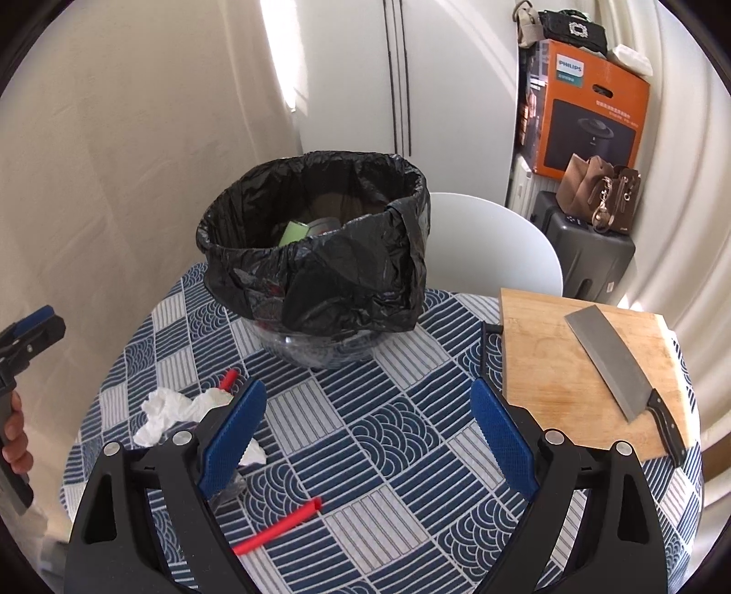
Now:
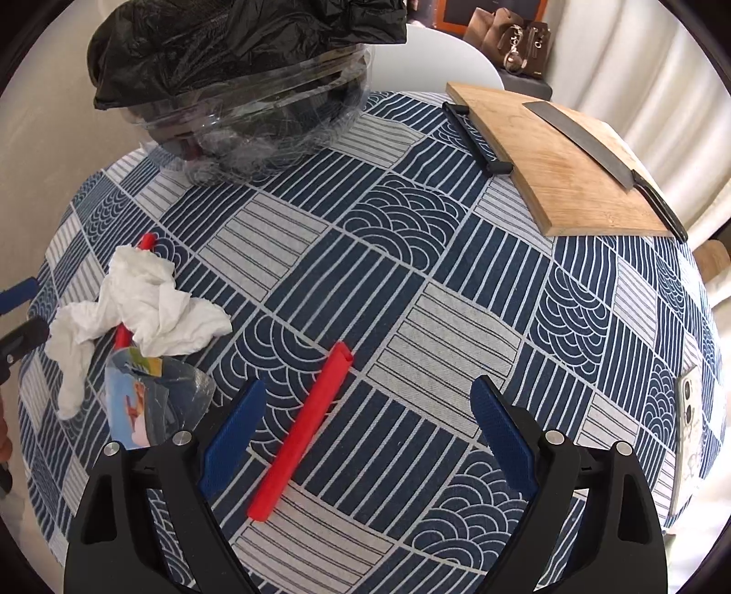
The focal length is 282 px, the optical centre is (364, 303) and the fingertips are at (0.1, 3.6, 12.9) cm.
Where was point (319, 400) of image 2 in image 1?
[295, 517]
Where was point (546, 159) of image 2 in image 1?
[545, 397]
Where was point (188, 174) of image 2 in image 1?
[269, 341]
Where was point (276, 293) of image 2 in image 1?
[297, 455]
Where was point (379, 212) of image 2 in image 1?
[379, 427]
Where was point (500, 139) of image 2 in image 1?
[509, 375]
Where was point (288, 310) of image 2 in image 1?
[300, 467]
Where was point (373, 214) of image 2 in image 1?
[374, 427]
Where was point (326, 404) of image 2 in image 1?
[298, 521]
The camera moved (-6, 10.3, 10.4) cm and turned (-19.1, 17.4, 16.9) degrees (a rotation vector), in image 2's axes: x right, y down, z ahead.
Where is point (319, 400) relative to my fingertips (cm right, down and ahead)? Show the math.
In image 1: (295, 517)
Lens distortion: too large to triangulate
Estimated depth ≈ 13.9 cm
Right of the camera ≈ -2.4 cm
Down from the camera ≈ 5.0 cm
From the fingertips = (right, down, depth) − fingertips = (-2.4, 5.0, 13.9) − (0.1, 3.6, 12.9) = (-2.5, 1.4, 1.0) cm
Would the fingertips close on that exact spot? maybe
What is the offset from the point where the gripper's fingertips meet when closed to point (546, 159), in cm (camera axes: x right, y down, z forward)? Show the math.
In image 1: (545, 397)
Lens distortion: too large to triangulate
Estimated depth ≈ 21.2 cm
Right of the camera ≈ 18.3 cm
Down from the camera ≈ -14.5 cm
From the fingertips = (right, down, depth) − fingertips = (18.3, -14.5, 21.2) − (0.1, 3.6, 12.9) = (18.2, -18.1, 8.3) cm
Would the fingertips close on that exact spot? no
